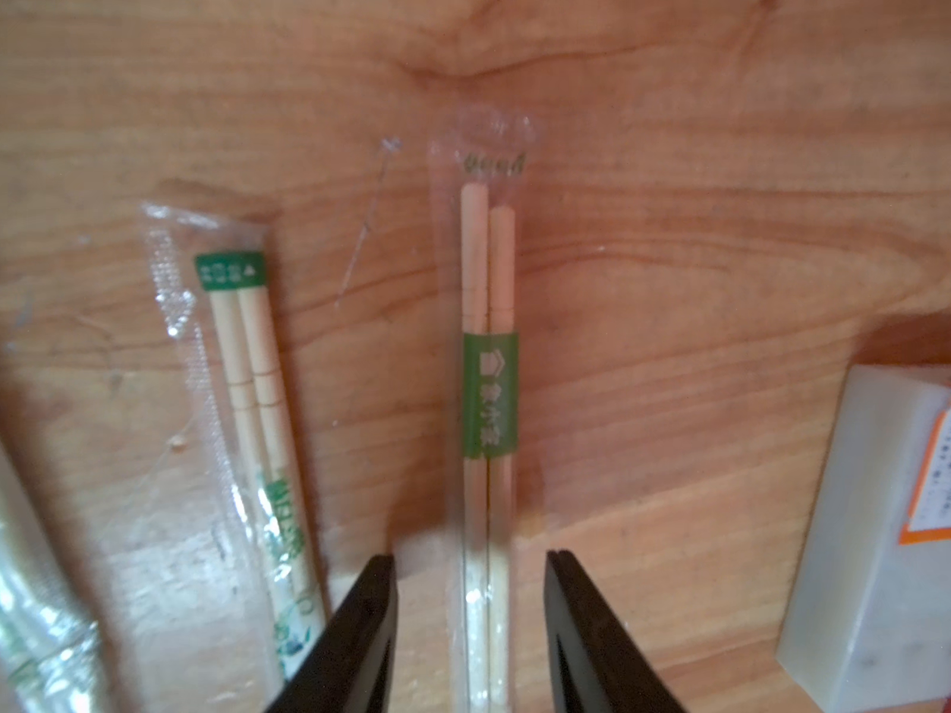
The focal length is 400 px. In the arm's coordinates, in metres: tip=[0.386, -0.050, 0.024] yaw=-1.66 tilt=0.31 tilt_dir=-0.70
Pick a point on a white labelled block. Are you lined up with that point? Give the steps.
White labelled block: at (913, 543)
Going straight down, the gripper lands at: (469, 556)
Gap right in the picture ≈ 0.119 m
Gap up in the picture ≈ 0.000 m
Picture right, in the arm's axes = (cos(yaw), sin(yaw)) = (cos(-1.66), sin(-1.66)) = (-0.089, -0.996)
Picture up, in the arm's axes = (-sin(yaw), cos(yaw)) = (0.996, -0.089)
Move = gap right · picture right + gap up · picture up = 0.119 · (-0.089, -0.996) + 0.000 · (0.996, -0.089) = (-0.011, -0.119) m
New position = tip + move = (0.386, -0.050) + (-0.011, -0.119) = (0.375, -0.169) m
Length of the move = √((-0.011)² + (-0.119)²) = 0.120 m
Lined up (within 0.02 m)? 0.120 ≥ 0.02, so no
